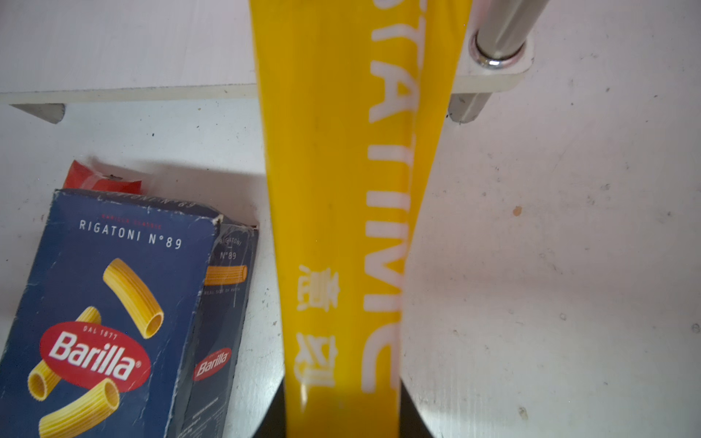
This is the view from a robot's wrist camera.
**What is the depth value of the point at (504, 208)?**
196 mm.

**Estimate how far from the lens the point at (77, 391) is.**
160 mm.

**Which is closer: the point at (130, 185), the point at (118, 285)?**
The point at (118, 285).

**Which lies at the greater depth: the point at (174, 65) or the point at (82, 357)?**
The point at (174, 65).

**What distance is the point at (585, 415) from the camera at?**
168 mm.

